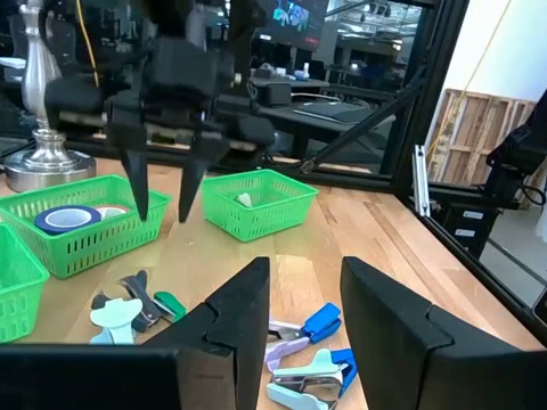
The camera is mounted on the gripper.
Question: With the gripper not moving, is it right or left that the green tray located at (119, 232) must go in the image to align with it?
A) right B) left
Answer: A

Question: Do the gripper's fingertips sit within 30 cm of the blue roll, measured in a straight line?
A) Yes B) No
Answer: B

